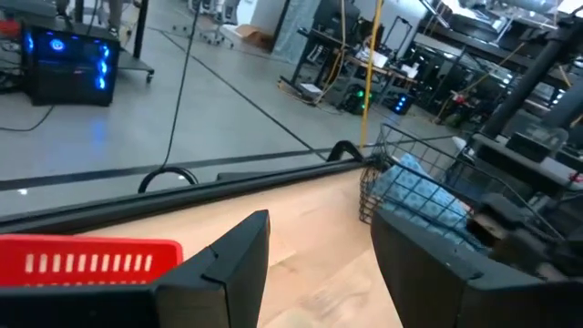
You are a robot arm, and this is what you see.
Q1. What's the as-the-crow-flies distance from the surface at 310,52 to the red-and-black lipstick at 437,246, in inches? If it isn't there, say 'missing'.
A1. missing

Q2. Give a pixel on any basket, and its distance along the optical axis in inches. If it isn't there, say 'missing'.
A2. 411,182, 18.9 inches

